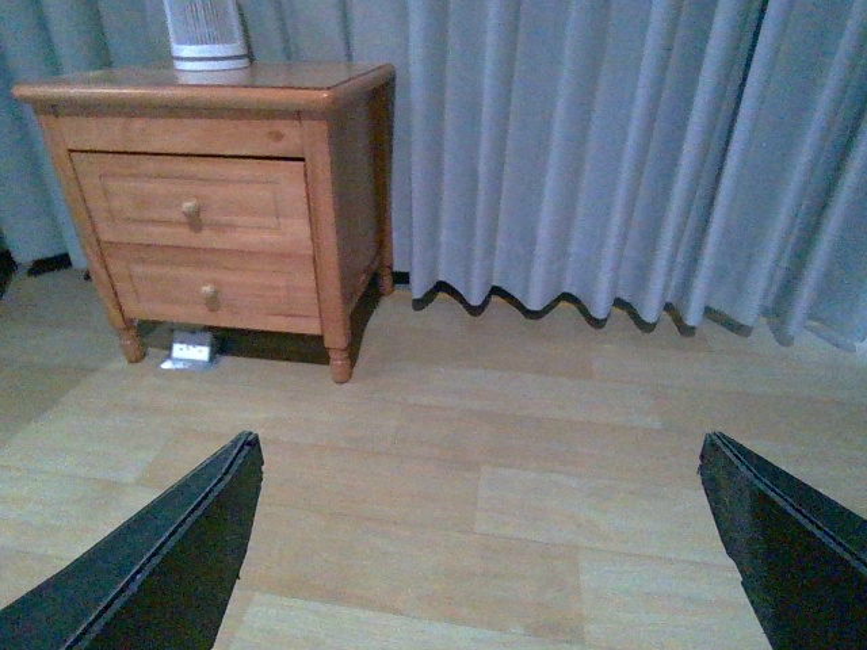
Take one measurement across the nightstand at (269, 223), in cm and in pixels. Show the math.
Real span ≈ 52.9 cm
Endpoints: (75, 223), (389, 223)
Span in the image = 389 - 75 = 314 px
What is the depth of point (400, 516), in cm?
75.3
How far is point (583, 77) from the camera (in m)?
0.900
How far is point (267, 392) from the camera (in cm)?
99.6
